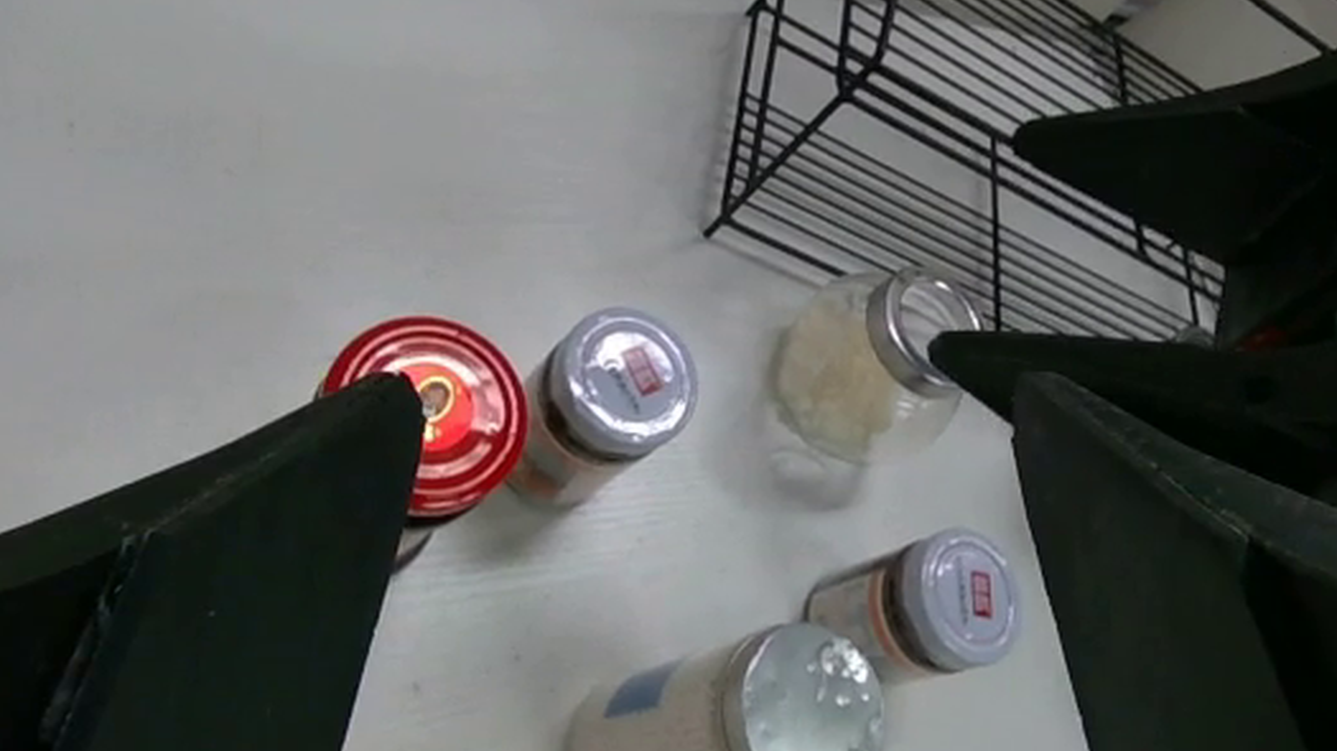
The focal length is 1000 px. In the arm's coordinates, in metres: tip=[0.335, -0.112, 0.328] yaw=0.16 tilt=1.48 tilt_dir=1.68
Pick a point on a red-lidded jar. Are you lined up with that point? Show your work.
Red-lidded jar: at (467, 383)
Where the gripper would land if lowered straight down: (327, 714)
Error right in the image ~ 0.004 m
Error up in the image ~ 0.085 m
Image right, in the arm's axes = (cos(yaw), sin(yaw)) = (cos(0.16), sin(0.16)) = (0.987, 0.159)
Image up, in the arm's axes = (-sin(yaw), cos(yaw)) = (-0.159, 0.987)
Move = error right * image right + error up * image up = 0.004 * (0.987, 0.159) + 0.085 * (-0.159, 0.987) = (-0.010, 0.085) m
New position = tip + move = (0.335, -0.112) + (-0.010, 0.085) = (0.325, -0.027) m
Distance to move = sqrt((-0.010)**2 + 0.085**2) = 0.086 m
Lined up (within 0.02 m)? 0.086 >= 0.02, so no
